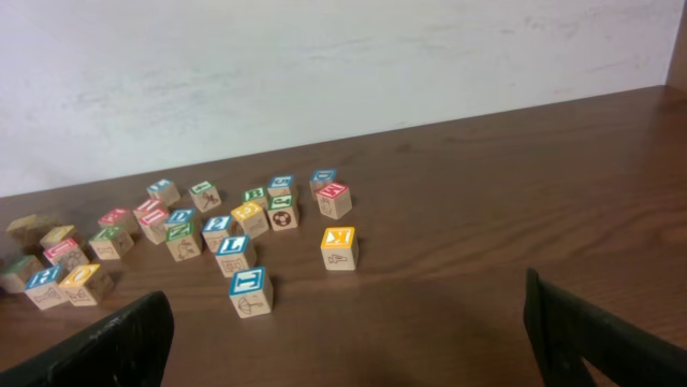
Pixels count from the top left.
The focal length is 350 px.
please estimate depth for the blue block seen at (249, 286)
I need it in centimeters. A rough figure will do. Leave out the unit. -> 30
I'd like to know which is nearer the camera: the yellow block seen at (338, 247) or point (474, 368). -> point (474, 368)
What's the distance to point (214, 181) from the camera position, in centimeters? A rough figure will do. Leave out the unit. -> 56
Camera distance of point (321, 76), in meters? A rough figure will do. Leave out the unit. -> 0.57
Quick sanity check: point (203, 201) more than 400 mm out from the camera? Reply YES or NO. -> YES.
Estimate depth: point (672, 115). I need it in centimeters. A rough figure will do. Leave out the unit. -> 50
